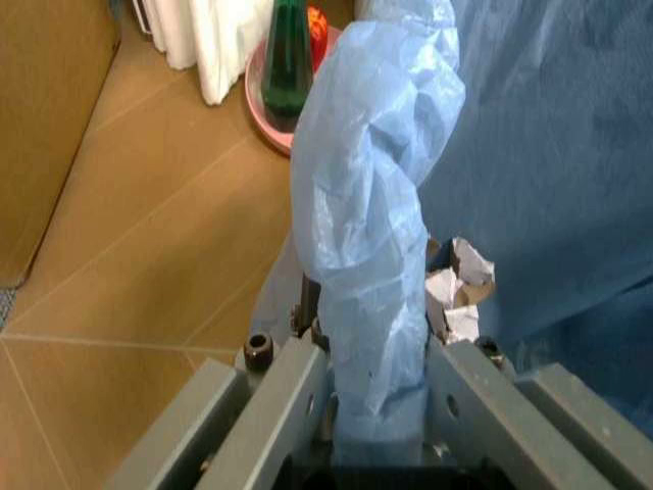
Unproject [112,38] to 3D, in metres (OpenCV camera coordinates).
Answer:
(-0.330, -0.243, 0.515)

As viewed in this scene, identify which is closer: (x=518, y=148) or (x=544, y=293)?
(x=518, y=148)

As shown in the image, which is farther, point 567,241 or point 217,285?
point 217,285

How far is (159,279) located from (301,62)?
28.3 centimetres

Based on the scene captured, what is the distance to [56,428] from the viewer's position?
35.0cm

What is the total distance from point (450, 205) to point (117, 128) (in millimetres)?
481

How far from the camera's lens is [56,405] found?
1.171 feet

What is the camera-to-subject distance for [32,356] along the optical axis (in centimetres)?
37.0

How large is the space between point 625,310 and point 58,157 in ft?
1.88

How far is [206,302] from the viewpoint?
41.5 centimetres

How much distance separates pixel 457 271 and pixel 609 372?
9.3 centimetres

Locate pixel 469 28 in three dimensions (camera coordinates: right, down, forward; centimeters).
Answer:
(7.1, -7.9, 16.0)

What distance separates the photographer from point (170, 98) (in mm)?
514

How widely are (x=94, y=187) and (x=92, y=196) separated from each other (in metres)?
0.01

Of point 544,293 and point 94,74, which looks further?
point 94,74

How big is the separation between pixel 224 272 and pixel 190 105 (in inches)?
8.69

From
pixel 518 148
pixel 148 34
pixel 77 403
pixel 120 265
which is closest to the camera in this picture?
pixel 518 148

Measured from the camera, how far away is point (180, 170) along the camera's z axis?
0.47m

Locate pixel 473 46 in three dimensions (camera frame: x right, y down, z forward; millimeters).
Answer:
(76, -75, 166)

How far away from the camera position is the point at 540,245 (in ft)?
0.68

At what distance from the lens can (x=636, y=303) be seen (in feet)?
0.59

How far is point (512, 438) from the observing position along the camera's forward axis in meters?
0.06

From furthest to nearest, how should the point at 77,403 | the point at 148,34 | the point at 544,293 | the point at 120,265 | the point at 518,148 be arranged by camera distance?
the point at 148,34 > the point at 120,265 > the point at 77,403 > the point at 544,293 > the point at 518,148
